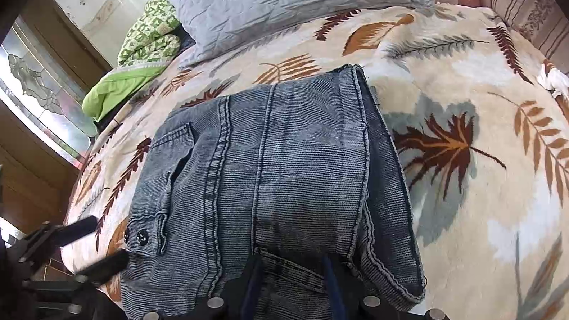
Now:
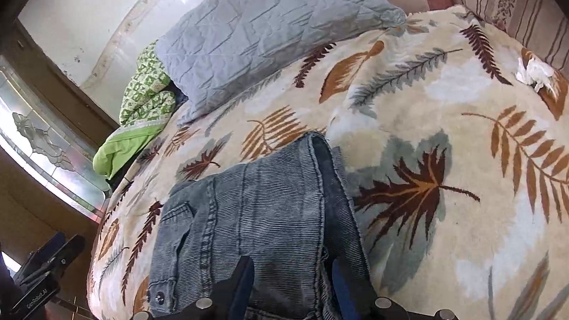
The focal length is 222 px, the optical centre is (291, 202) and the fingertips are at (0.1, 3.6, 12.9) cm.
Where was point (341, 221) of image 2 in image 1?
[381, 155]
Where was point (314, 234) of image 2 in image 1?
[359, 167]
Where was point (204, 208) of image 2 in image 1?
[212, 131]
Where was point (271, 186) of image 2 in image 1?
[307, 109]
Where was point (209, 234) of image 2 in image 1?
[219, 158]
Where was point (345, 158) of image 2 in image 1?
[380, 100]
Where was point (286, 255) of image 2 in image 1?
[322, 189]
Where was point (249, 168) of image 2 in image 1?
[280, 88]
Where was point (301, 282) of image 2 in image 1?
[338, 222]
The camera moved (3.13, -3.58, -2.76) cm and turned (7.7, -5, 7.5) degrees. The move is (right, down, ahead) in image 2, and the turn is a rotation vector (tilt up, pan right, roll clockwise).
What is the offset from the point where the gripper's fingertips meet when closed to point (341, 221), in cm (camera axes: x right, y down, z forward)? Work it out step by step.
Match in image 1: (381, 155)
Lens distortion: too large to triangulate
Estimated depth ≈ 15.8 cm
Right of the camera = (x - centre x) × depth / focal length = (341 - 291) × 15.8 / 222 = 3.6 cm
Down from the camera = (y - centre y) × depth / focal length = (221 - 202) × 15.8 / 222 = 1.4 cm
From the fingertips = (right, down, depth) - fingertips = (3.6, 1.4, 15.8) - (0.1, 3.6, 12.9) = (3.5, -2.2, 2.9) cm
If I closed now, would that point be between the fingertips? no
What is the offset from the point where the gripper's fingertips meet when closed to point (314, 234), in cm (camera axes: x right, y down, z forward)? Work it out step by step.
Match in image 1: (359, 167)
Lens distortion: small
Without the rotation = (359, 167) rotated by (-7.7, 5, -7.5) degrees = (376, 187)
Shift in x = 376 - 314 = 62 px
Pixels from centre = 376 - 291 = 85 px
Depth = (focal length × move right - pixels from centre × move ahead) / shift = (222 × 3.13 - 85 × (-2.76)) / 62 = (694.86 - (-234.6)) / 62 = 929.46 / 62 = 15.0 cm
Right of the camera = (x - centre x) × depth / focal length = (314 - 291) × 15.0 / 222 = 1.6 cm
Down from the camera = (y - centre y) × depth / focal length = (234 - 202) × 15.0 / 222 = 2.2 cm
From the fingertips = (right, down, depth) - fingertips = (1.6, 2.2, 15.0) - (0.1, 3.6, 12.9) = (1.5, -1.4, 2.1) cm
If I closed now, would that point be between the fingertips? no
